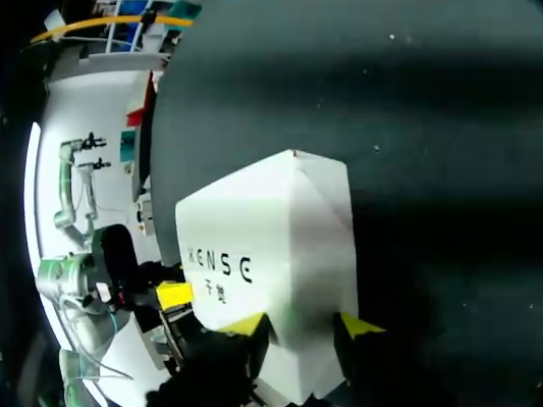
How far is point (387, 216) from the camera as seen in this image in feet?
0.32

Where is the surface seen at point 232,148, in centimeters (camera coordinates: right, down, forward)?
(-4.0, -5.6, 21.0)

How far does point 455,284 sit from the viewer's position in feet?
0.22

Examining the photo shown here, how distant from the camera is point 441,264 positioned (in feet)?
0.24

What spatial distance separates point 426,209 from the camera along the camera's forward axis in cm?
8.1

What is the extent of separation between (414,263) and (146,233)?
2.90m

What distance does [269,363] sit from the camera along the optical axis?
0.10 meters

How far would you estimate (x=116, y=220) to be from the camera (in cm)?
238.6

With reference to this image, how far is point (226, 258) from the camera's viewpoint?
0.13 m

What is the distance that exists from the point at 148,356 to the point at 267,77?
150.73 inches

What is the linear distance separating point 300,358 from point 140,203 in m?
2.94

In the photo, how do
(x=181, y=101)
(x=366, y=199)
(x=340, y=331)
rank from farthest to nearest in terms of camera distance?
(x=181, y=101)
(x=366, y=199)
(x=340, y=331)

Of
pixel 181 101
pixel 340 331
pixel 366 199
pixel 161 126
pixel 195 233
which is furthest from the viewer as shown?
pixel 161 126

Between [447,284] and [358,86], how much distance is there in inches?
4.62

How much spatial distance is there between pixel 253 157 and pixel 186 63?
1.203 feet

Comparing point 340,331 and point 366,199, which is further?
point 366,199

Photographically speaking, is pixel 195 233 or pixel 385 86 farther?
pixel 195 233

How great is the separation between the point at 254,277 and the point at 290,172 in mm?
58

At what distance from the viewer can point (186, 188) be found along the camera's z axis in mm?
333

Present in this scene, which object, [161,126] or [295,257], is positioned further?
[161,126]

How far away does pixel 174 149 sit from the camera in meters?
0.40

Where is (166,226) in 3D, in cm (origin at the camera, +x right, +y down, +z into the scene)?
(-26.9, 5.2, 49.7)

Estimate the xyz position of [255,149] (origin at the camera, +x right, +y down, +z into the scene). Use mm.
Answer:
(-15, -47, 181)
